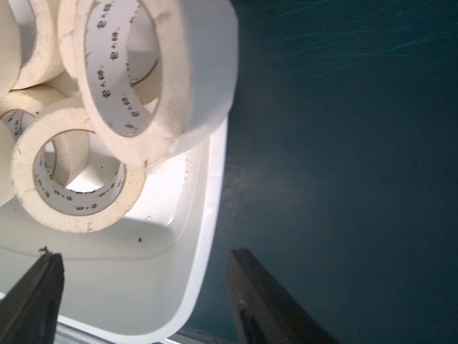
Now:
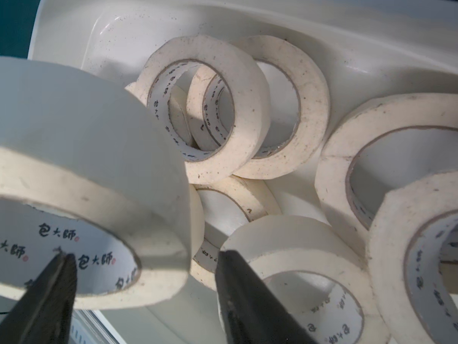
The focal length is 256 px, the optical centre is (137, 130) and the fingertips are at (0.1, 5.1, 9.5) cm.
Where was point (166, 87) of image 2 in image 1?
out of view
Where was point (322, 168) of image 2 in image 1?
[61, 50]
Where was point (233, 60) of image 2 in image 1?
out of view
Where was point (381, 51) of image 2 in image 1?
out of view
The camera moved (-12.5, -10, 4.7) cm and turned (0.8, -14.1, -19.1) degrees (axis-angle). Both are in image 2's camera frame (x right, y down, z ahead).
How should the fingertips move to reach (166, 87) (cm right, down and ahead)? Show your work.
Match in image 1: out of view, so can't triangulate
Estimated depth ≈ 24.6 cm
Right of the camera ≈ 2.8 cm
Down from the camera ≈ -3.9 cm
From the fingertips = (right, down, depth) − fingertips = (2.8, -3.9, 24.6) − (0.1, 5.1, 9.5) = (2.7, -9.0, 15.1) cm
If I closed now, would that point be between the fingertips? no
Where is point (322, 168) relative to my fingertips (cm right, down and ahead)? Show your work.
Match in image 1: (61, 50)
Lens distortion: small
Without the rotation = (61, 50) rotated by (-0.8, 14.1, 19.1) degrees = (154, 47)
Disparity in x = 154 − 322 = -168 px
Pixels from centre = 154 − 137 = 17 px
Depth = (focal length × move right − pixels from centre × move ahead) / disparity = (256 × (-12.5) − 17 × 4.7) / (-168) = (-3200 − 79.9) / (-168) = -3279.9 / (-168) = 19.5 cm
Right of the camera ≈ 14.2 cm
Down from the camera ≈ 2.7 cm
From the fingertips = (right, down, depth) − fingertips = (14.2, 2.7, 19.5) − (0.1, 5.1, 9.5) = (14.1, -2.4, 10.0) cm
If I closed now, would that point be between the fingertips? no
